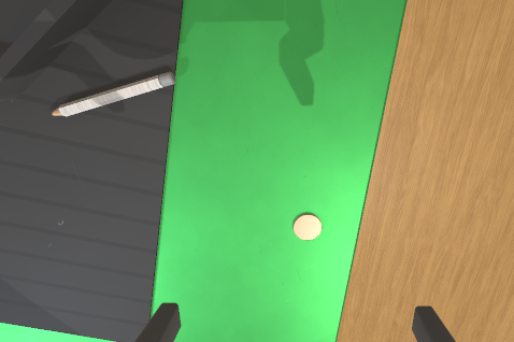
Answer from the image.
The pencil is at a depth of 206 mm.
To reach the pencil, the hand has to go left.
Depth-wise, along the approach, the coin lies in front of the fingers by 106 mm.
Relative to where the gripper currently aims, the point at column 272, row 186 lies 18 mm left and 25 mm up.
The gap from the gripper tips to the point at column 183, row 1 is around 190 mm.
